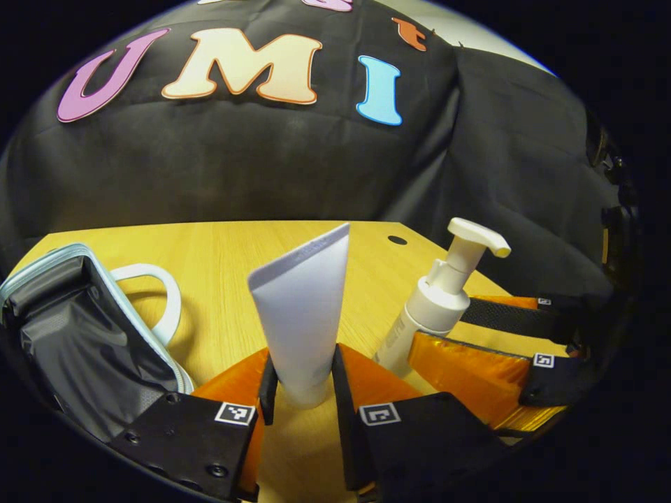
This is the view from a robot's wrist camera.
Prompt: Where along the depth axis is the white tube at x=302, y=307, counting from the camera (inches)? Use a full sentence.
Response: The picture puts the white tube at x=302, y=307 at a depth of 3.0 in.

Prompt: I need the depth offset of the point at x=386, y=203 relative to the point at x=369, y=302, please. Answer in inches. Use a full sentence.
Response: The additional distance from the camera to the point at x=386, y=203, beyond the point at x=369, y=302, is 13.1 in.

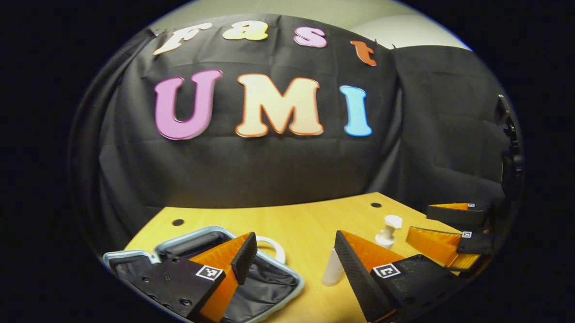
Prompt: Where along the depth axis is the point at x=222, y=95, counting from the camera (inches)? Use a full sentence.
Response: The picture puts the point at x=222, y=95 at a depth of 20.7 in.

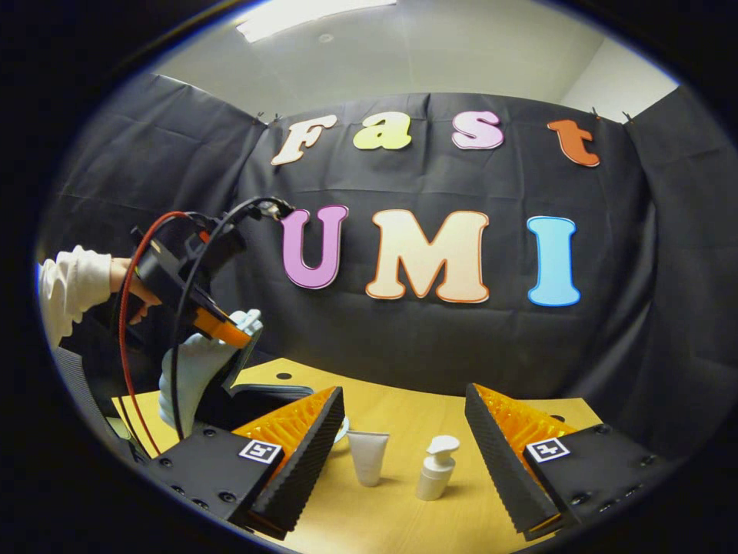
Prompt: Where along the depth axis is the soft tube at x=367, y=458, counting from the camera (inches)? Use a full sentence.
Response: The picture puts the soft tube at x=367, y=458 at a depth of 10.7 in.

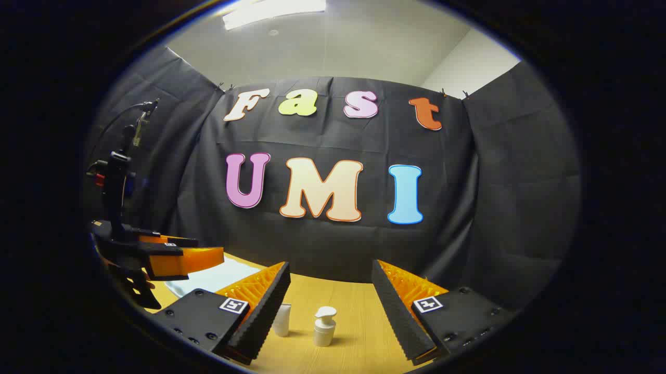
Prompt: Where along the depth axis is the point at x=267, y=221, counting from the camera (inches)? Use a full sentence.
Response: The picture puts the point at x=267, y=221 at a depth of 28.8 in.

